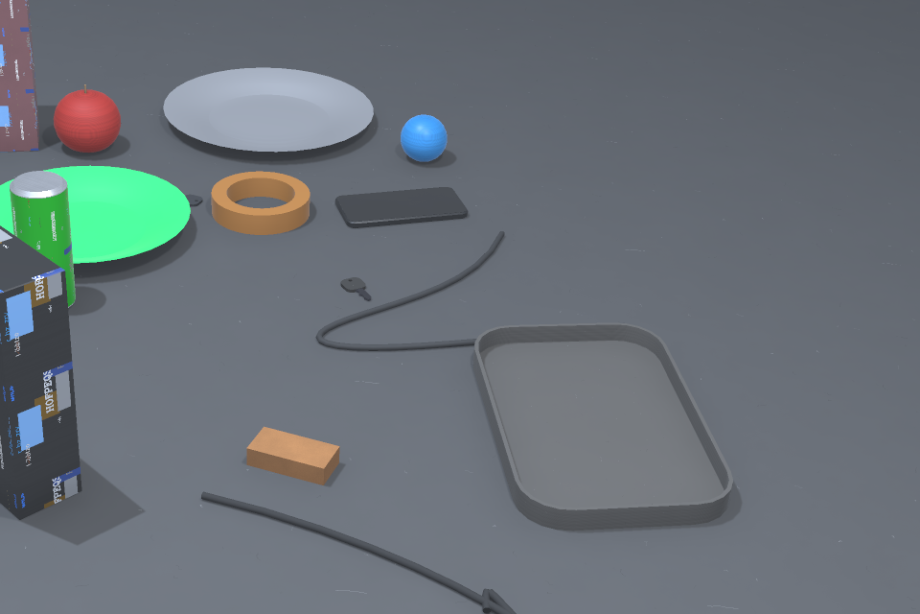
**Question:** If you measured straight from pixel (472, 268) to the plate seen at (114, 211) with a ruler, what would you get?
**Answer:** 40 centimeters.

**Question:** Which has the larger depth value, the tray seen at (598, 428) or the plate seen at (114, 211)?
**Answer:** The plate.

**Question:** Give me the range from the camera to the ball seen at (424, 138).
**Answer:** 178 centimeters.

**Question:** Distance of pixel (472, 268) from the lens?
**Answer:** 159 centimeters.

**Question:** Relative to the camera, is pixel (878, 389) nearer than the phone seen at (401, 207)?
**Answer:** Yes.

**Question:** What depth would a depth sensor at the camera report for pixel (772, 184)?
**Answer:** 183 centimeters.

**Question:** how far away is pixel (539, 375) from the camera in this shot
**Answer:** 142 centimeters.

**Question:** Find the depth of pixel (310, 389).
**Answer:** 138 centimeters.

